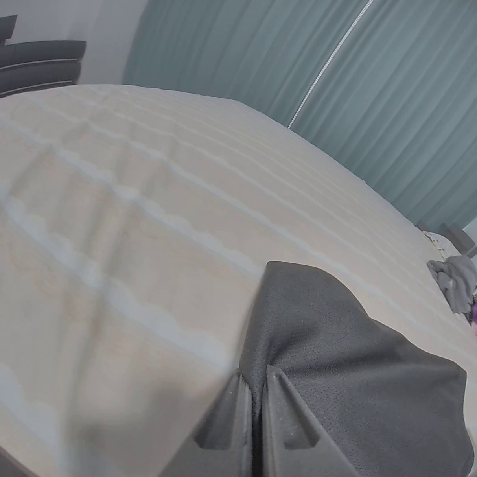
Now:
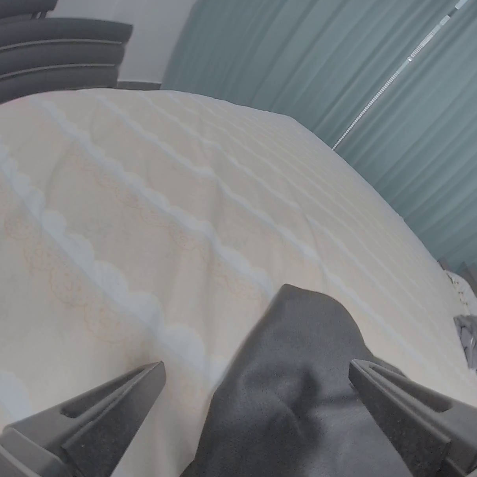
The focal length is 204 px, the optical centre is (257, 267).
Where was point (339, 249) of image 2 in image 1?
[218, 164]
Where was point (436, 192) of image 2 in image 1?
[401, 154]
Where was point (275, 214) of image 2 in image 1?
[139, 138]
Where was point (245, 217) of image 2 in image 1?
[101, 138]
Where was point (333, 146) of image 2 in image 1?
[288, 125]
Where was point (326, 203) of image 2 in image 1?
[226, 141]
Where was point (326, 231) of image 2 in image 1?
[208, 153]
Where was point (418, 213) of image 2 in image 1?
[387, 179]
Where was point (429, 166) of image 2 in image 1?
[388, 129]
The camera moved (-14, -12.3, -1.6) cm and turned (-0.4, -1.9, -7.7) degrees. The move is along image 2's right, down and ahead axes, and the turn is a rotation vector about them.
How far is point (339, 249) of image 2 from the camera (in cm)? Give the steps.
Same point in image 1: (218, 164)
Lens distortion: too large to triangulate
Estimated depth ≈ 27.4 cm
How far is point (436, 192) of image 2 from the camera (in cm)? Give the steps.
Same point in image 1: (401, 154)
Lens distortion: too large to triangulate
Estimated depth ≈ 114.8 cm
